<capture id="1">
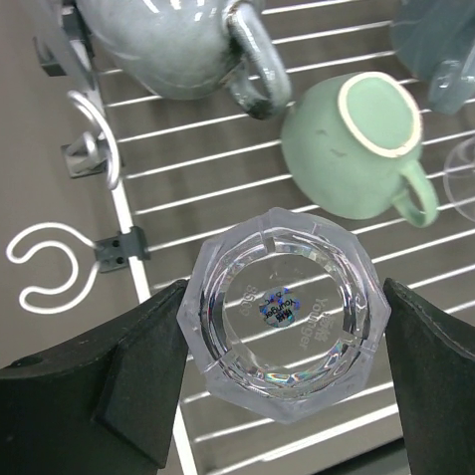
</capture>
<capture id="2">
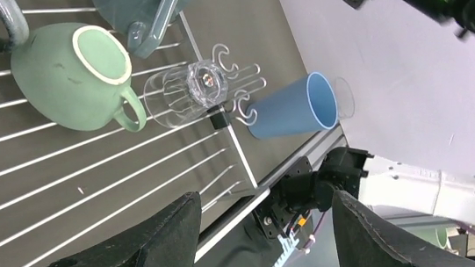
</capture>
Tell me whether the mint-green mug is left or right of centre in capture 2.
Left
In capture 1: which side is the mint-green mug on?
Right
